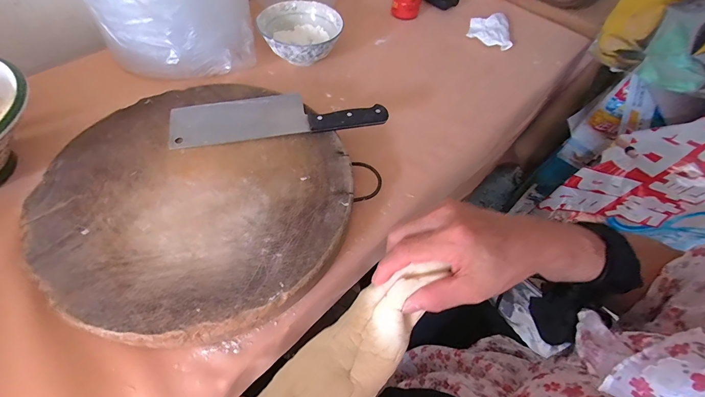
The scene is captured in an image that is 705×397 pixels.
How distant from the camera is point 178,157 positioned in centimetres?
40.3

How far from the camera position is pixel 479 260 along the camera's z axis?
0.731 ft

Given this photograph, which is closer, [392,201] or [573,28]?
[392,201]

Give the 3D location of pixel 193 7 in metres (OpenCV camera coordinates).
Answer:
(-0.239, -0.287, 0.482)

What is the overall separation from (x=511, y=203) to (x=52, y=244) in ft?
3.456

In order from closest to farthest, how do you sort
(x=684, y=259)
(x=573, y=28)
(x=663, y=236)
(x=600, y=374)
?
(x=600, y=374) → (x=684, y=259) → (x=663, y=236) → (x=573, y=28)

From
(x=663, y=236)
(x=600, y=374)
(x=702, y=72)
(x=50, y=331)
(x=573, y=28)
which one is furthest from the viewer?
(x=573, y=28)

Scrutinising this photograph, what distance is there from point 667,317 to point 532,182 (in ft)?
2.451

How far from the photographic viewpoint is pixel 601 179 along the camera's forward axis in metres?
0.627

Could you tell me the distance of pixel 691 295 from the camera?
0.779 feet

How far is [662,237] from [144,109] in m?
0.939

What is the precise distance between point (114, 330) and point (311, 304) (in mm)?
184

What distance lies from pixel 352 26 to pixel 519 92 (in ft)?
1.384

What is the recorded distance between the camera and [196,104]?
0.462 metres

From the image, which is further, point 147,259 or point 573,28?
point 573,28

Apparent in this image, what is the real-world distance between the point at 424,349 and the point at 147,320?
338 millimetres

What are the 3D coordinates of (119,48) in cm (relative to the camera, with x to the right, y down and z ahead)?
(-37.0, -23.8, 50.8)

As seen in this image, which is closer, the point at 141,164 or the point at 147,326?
the point at 147,326

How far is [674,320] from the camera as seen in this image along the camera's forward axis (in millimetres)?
229

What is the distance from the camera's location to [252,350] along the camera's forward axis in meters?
0.323

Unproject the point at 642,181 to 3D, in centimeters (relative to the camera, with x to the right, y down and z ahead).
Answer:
(53.9, -3.2, 59.4)

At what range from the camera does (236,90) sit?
1.549 ft

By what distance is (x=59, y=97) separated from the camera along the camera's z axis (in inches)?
20.13
